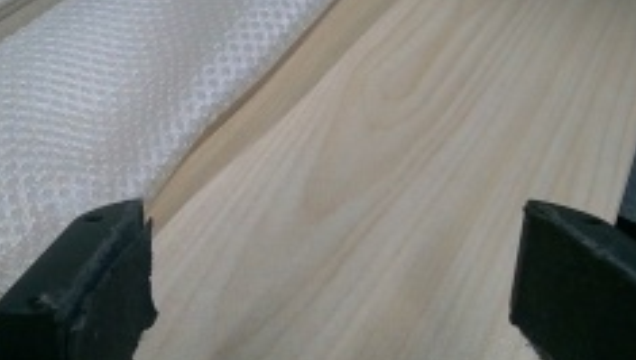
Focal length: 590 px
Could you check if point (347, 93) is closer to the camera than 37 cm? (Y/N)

Y.

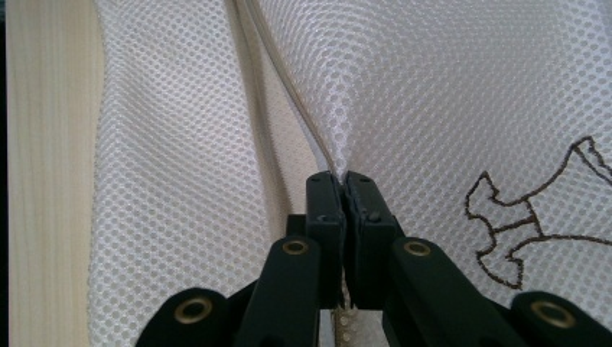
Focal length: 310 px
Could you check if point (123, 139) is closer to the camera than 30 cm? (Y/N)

Y.

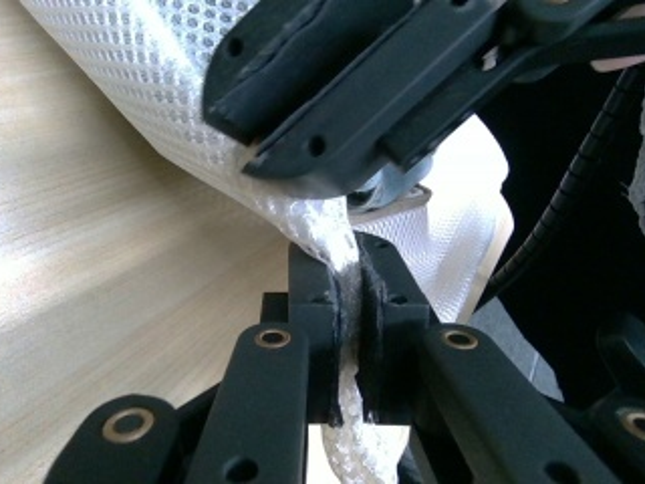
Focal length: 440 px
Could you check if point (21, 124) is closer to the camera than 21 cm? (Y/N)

Y.

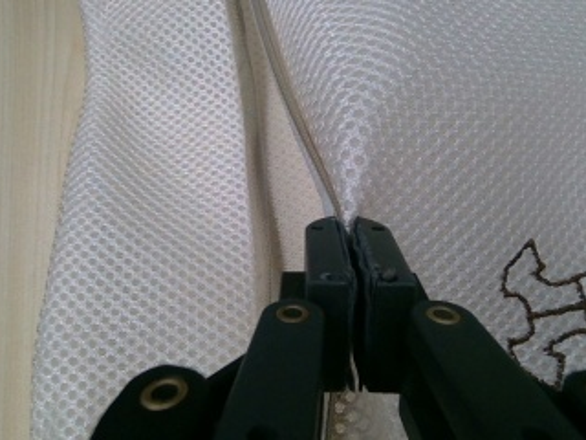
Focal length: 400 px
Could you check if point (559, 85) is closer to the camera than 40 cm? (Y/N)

Y.

